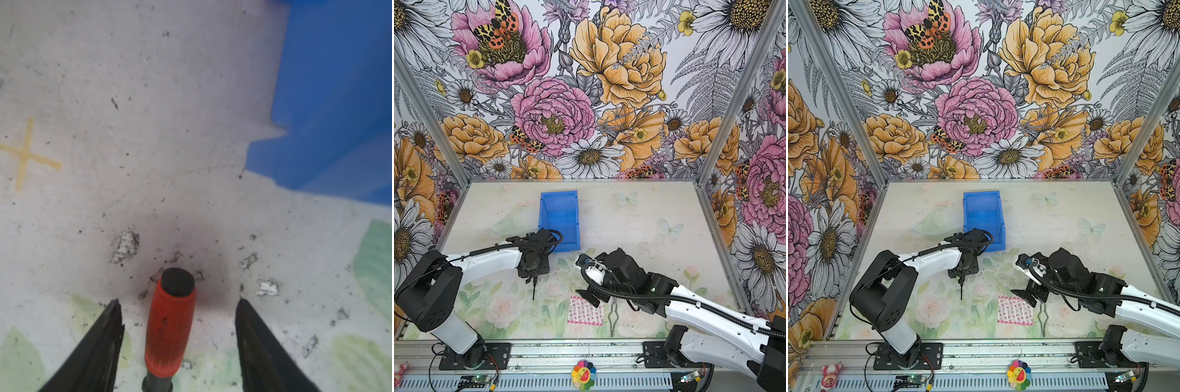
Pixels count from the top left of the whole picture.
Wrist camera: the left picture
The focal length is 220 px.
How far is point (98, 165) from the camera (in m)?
0.097
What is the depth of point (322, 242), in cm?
9.9
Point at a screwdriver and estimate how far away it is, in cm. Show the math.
Position in the image: (168, 326)
Edges: (147, 327), (189, 334)
Apparent span = √((189 − 147)² + (334 − 327)²) = 43 px
Real span ≈ 1.8 cm
Distance from the camera = focal length × real span / apparent span = 220 × 1.8 / 43 = 9.2 cm
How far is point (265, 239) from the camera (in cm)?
10.0
